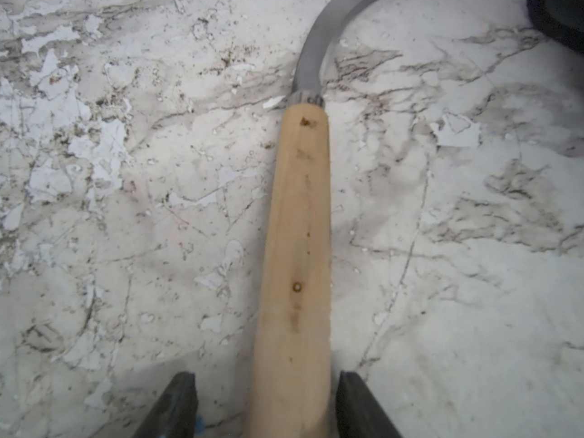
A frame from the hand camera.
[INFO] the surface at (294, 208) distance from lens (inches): 4.1
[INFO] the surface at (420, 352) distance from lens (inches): 4.5
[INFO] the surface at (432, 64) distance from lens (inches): 6.7
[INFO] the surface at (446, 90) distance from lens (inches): 6.5
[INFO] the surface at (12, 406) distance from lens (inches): 3.4
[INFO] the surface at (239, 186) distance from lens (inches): 5.0
